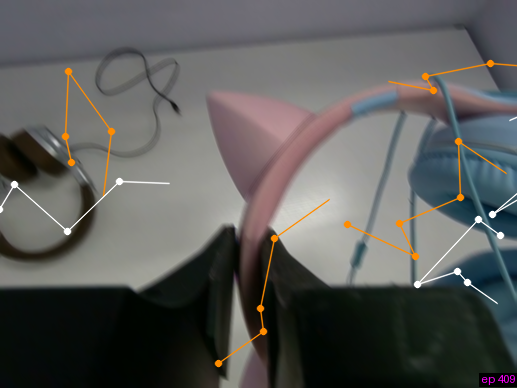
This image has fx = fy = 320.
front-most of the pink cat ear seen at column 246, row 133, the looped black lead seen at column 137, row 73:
the pink cat ear
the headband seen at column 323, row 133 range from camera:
5.2 in
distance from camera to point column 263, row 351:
4.9 in
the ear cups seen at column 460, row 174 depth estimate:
5.5 in
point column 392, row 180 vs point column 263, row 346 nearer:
point column 263, row 346
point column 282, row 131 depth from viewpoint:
5.3 in
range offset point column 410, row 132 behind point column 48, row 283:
7.3 in
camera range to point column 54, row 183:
19.2 in
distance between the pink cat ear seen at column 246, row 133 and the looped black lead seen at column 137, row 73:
20.9 in
